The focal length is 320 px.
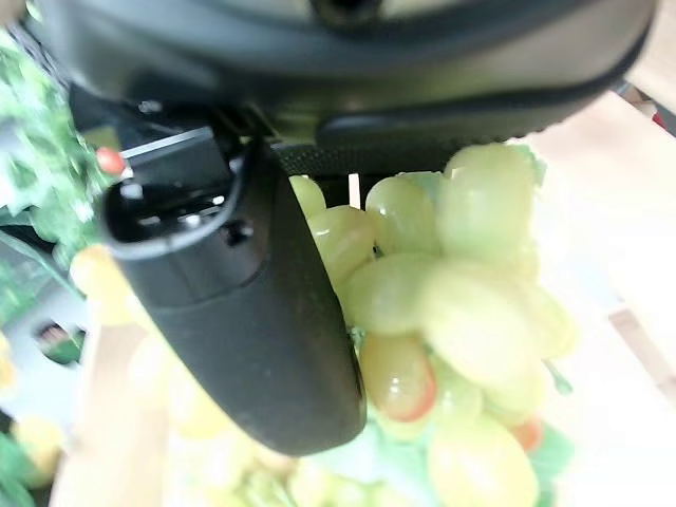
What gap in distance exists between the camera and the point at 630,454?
0.131 metres

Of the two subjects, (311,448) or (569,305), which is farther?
(569,305)

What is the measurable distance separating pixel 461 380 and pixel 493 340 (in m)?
0.021

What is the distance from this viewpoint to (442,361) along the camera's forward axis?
85mm

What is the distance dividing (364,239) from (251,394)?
5.1 cm

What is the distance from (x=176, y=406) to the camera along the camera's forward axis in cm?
10.6

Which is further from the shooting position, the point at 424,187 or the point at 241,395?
the point at 424,187

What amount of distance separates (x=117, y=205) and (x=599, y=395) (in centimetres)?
19.3

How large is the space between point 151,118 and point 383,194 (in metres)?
0.064

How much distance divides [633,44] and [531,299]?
2.09 inches

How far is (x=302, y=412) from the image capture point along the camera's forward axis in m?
0.069

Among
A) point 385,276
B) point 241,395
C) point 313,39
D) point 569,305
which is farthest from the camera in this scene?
point 569,305

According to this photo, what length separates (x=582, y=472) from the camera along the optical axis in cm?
13.7

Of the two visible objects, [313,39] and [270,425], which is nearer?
[313,39]

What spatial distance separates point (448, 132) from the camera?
5.8cm

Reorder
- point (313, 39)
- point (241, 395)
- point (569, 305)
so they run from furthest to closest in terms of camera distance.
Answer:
point (569, 305) → point (241, 395) → point (313, 39)

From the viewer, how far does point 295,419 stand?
0.229 feet

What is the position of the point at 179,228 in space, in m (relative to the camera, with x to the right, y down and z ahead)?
(-0.024, -0.005, 0.047)

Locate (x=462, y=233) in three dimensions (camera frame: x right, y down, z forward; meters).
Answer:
(0.031, -0.007, 0.079)

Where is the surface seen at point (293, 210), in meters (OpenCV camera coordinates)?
(-0.008, -0.010, 0.059)

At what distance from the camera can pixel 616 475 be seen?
0.131 m

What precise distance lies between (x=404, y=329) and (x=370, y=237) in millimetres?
29

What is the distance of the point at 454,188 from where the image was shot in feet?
0.257
